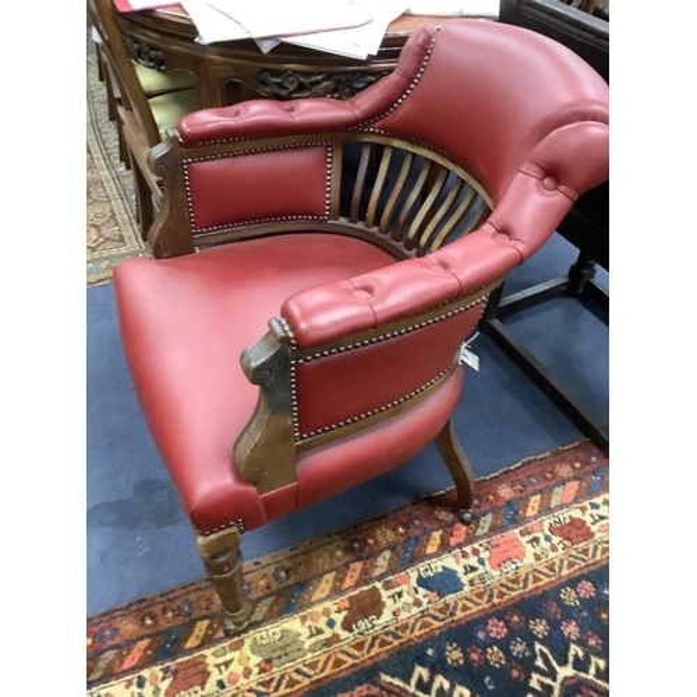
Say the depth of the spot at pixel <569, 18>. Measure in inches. Looks like 54.4 inches.
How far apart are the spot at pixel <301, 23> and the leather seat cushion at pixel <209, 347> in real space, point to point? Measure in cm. It comes to 62.2 centimeters.
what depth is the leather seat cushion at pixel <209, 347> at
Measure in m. Approximately 1.253 meters.
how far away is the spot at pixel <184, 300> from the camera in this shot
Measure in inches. The camera is 51.7 inches from the spot at pixel <184, 300>.
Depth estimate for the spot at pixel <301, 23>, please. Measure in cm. Approximately 151.7 centimeters.
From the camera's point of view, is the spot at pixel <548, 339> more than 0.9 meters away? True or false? true
